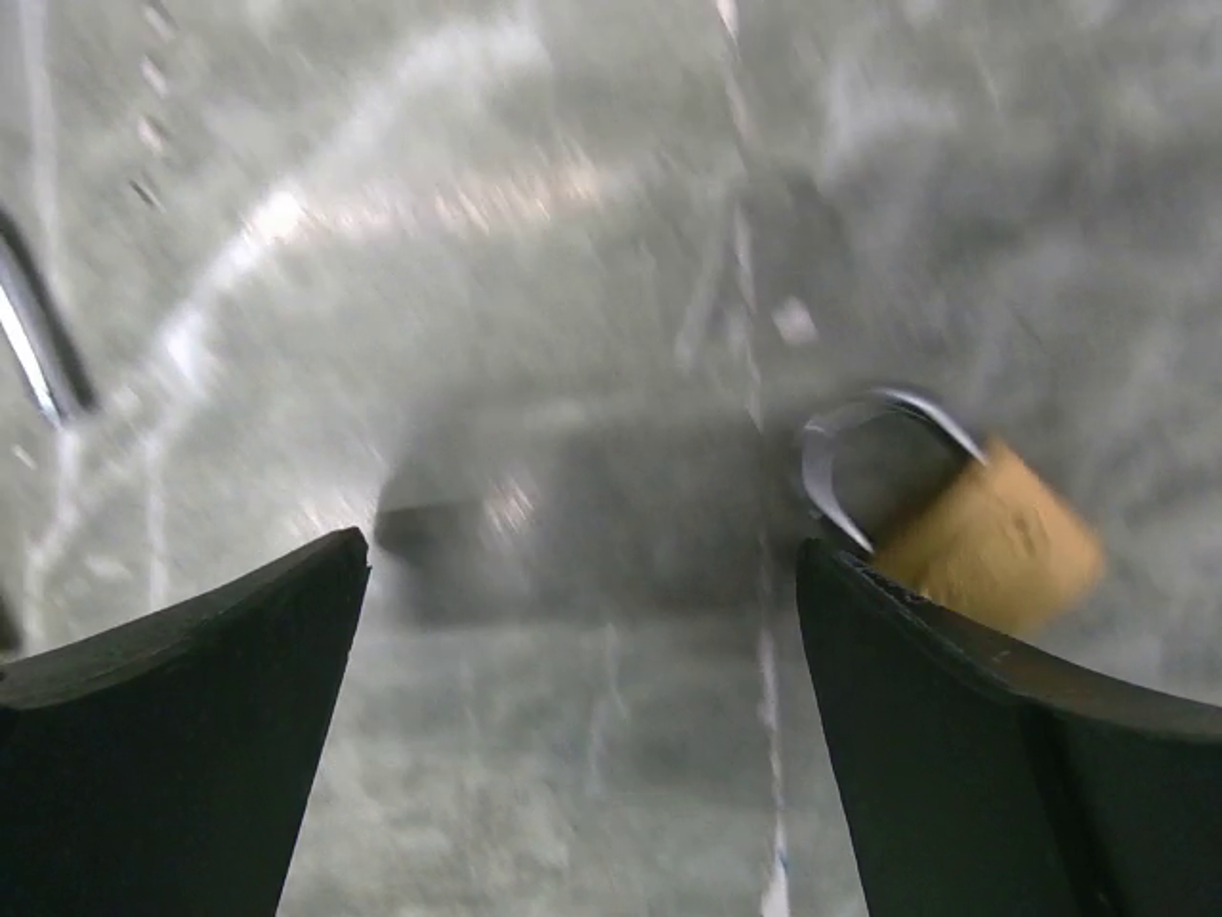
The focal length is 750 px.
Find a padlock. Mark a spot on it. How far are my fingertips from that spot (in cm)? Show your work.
Where the fingertips would meet: pixel (578, 552), depth: about 14.9 cm
Padlock: pixel (999, 553), depth: about 13.8 cm
Forward = object depth - fingertip depth = 13.8 - 14.9 = -1.1 cm
Right of the fingertips: about 7.9 cm
Down from the fingertips: about -0.1 cm
Straight-line distance = sqrt(forward^2 + right^2 + down^2) = sqrt((-1.1)^2 + 7.9^2 + (-0.1)^2) = 8.0 cm
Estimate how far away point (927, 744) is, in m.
0.09
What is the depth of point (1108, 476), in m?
0.14
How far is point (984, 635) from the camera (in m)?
0.09
